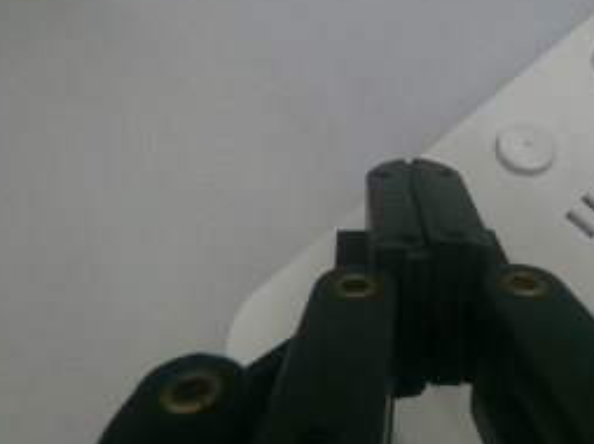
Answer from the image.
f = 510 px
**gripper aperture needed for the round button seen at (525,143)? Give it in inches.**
0.6 in

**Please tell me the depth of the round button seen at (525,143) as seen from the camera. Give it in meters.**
0.126 m

